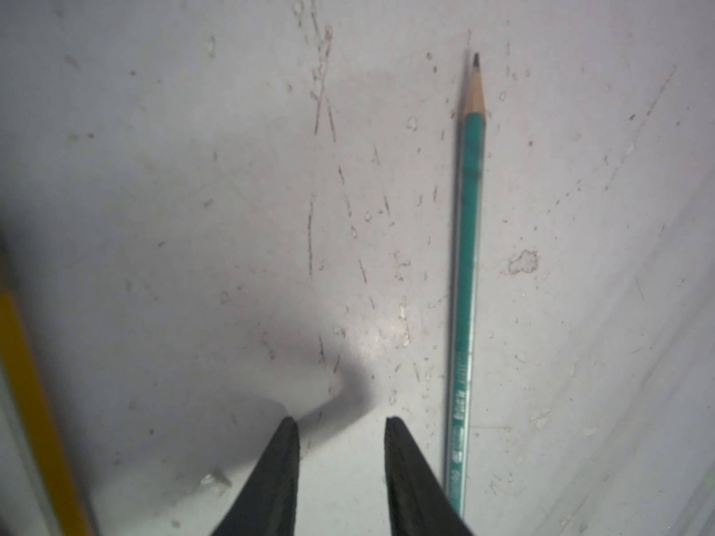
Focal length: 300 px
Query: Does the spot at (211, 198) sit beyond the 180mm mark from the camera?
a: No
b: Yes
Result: a
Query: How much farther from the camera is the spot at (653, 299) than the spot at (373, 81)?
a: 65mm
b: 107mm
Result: a
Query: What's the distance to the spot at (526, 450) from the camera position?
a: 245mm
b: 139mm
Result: b
